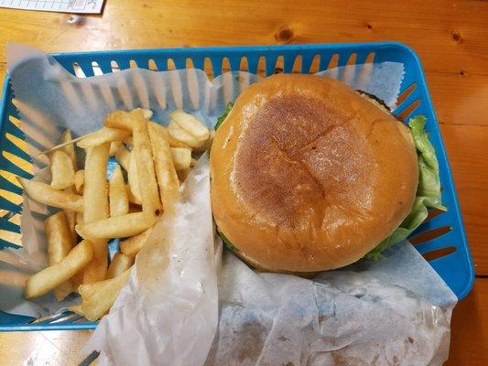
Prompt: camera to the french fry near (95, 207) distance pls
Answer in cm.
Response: 34.8

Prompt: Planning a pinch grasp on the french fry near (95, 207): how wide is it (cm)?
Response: 1.3

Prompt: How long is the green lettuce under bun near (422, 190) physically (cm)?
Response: 12.4

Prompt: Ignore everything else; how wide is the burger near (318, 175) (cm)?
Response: 11.8

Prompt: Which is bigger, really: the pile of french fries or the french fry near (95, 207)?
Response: pile of french fries

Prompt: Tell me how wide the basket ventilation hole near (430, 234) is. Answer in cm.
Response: 0.6

